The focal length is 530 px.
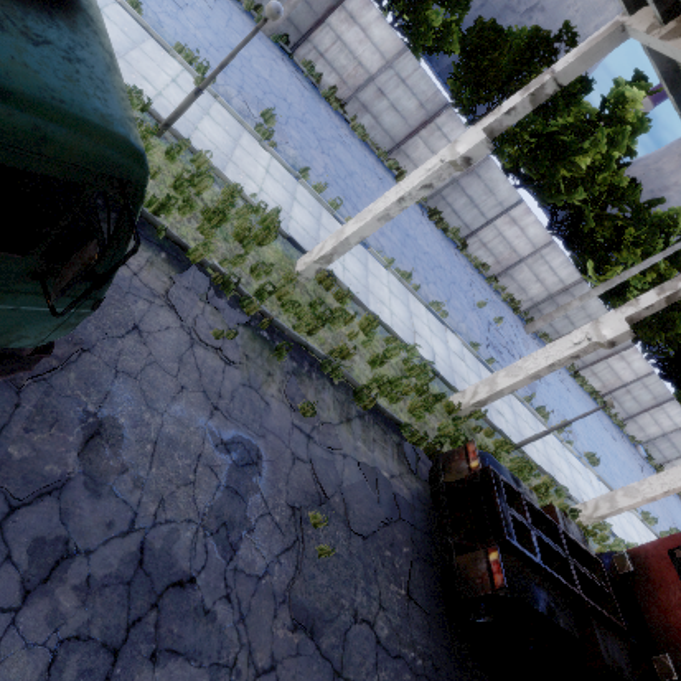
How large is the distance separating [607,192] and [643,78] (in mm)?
5931

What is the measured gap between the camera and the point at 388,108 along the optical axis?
2182cm

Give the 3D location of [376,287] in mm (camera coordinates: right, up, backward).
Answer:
(1033, 1569, -14878)

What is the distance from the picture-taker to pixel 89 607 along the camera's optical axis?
5304 millimetres

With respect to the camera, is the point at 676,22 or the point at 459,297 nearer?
the point at 676,22

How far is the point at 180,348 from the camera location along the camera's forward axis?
7.79 m

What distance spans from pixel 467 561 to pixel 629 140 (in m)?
24.7

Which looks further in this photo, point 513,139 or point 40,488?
point 513,139

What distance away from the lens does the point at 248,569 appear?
273 inches

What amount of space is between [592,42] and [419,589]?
9.75 metres

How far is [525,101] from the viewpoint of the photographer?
9044 mm

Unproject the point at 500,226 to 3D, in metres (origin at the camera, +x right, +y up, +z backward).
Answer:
(7.94, 5.74, -25.64)

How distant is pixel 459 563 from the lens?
9.50 meters

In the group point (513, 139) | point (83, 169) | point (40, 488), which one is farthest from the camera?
point (513, 139)

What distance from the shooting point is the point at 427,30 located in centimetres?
2198

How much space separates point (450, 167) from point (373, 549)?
6.88 metres

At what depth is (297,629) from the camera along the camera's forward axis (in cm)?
710

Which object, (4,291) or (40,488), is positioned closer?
(4,291)

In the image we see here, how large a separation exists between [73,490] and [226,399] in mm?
2685

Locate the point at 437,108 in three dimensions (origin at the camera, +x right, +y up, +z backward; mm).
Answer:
(4215, 10114, -21773)

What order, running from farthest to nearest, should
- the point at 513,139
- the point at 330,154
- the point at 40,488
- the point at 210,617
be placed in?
the point at 513,139 → the point at 330,154 → the point at 210,617 → the point at 40,488

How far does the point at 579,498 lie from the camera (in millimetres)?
19654

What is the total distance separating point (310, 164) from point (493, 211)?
1255 centimetres
